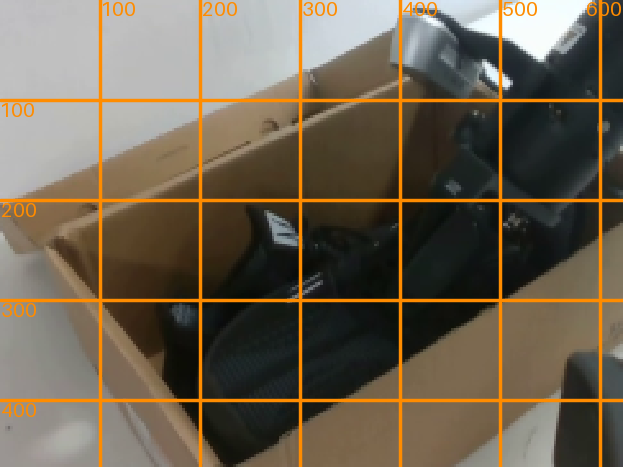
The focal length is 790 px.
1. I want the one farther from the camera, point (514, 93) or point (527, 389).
point (527, 389)
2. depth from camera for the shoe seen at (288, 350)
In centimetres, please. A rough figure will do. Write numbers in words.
forty-three centimetres
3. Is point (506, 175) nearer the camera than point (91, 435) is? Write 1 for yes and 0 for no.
1
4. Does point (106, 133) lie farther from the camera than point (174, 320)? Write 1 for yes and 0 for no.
1
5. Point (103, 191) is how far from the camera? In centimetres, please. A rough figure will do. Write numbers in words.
seventy centimetres
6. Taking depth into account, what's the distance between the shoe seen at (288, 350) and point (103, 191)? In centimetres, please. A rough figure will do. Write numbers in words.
thirty-three centimetres
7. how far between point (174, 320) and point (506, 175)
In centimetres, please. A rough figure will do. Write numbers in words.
twenty centimetres
